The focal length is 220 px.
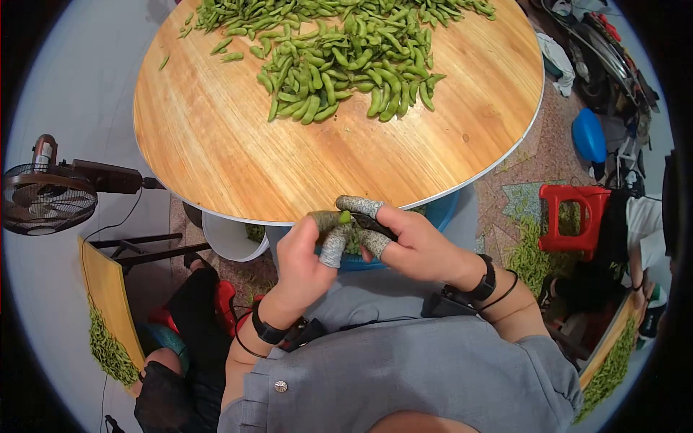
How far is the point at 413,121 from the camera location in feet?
0.945

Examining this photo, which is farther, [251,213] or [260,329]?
[251,213]

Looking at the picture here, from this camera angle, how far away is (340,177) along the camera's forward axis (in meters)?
0.297

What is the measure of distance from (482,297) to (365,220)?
0.602 feet

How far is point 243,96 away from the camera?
31.3cm

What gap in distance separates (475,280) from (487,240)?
1000 millimetres

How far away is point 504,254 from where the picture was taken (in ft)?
3.198

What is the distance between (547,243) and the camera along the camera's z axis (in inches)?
35.31

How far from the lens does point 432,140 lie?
28.4 centimetres

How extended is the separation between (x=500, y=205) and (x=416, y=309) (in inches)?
41.46

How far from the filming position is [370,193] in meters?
0.292

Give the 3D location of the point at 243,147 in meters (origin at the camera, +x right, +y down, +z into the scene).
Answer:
(-0.154, -0.092, 0.310)

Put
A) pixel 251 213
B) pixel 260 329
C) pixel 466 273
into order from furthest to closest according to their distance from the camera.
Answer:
pixel 251 213 > pixel 260 329 > pixel 466 273

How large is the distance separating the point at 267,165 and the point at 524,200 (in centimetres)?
133.0

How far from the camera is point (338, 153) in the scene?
0.973 ft

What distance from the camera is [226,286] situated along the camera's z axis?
1090 millimetres

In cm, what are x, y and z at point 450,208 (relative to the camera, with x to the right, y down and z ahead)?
(22.0, 0.3, 41.6)

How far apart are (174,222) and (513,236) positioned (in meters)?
2.120

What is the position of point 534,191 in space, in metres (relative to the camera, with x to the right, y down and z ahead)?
(1.146, -0.096, 0.957)

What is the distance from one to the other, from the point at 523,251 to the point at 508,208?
27.6 centimetres

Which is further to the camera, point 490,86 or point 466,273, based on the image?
point 490,86

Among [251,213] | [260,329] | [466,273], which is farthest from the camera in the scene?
[251,213]
